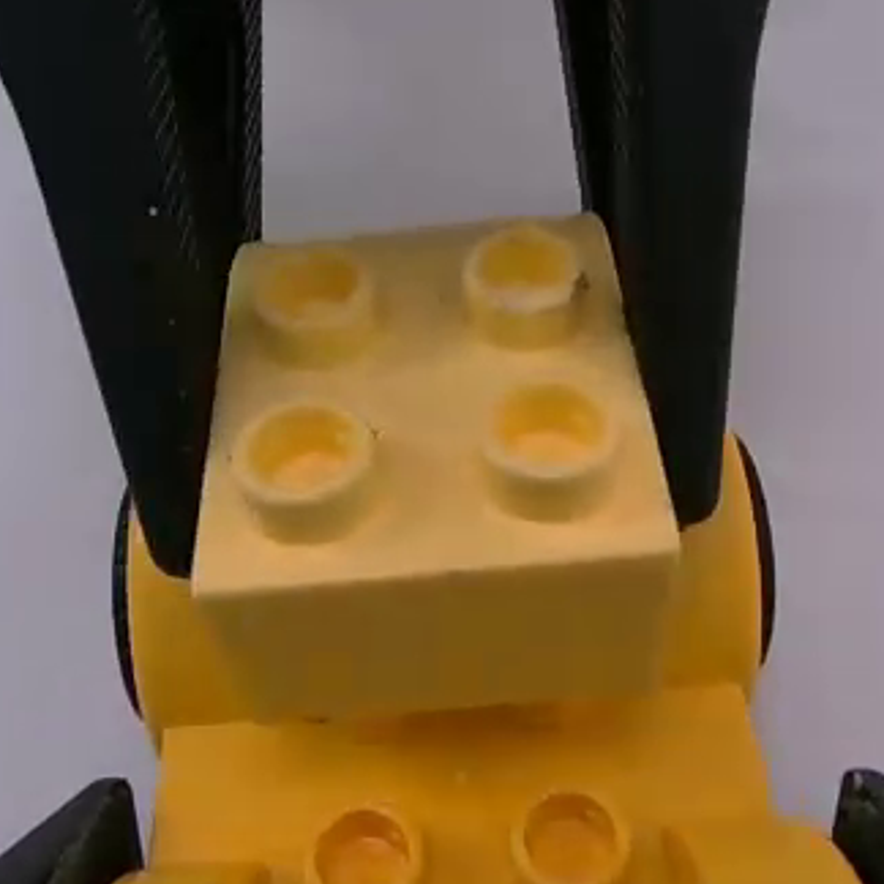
| the light yellow block @ (437,527) z-depth | 3.0 inches. |
| in-hand camera vertical offset from the gripper axis to the light yellow block @ (437,527) | Up: 1.4 inches. |
